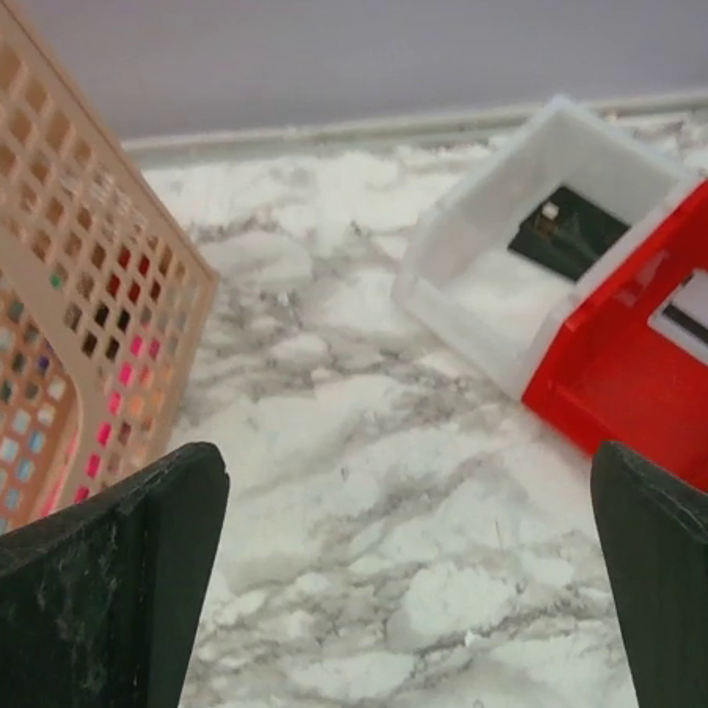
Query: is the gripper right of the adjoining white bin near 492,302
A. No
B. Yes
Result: A.
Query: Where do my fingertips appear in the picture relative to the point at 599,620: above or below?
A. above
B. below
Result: A.
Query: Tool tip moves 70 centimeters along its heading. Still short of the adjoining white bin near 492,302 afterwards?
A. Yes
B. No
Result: B.
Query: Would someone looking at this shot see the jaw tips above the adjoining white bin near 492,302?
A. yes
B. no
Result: B.
